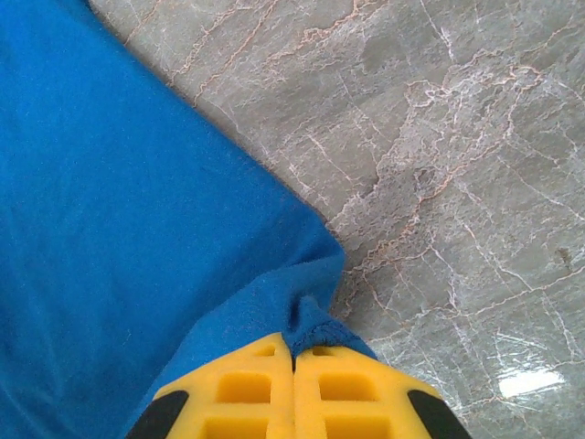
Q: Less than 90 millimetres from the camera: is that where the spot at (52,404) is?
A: No
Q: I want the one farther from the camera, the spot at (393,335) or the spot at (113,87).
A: The spot at (113,87)
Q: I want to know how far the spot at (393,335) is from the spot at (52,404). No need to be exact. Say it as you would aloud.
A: One hundred eighty-four millimetres
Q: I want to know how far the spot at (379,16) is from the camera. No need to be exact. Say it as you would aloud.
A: One hundred forty millimetres
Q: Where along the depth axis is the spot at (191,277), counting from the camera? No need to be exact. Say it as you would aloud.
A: One hundred sixty-six millimetres
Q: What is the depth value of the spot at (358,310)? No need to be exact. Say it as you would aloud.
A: One hundred fifty millimetres
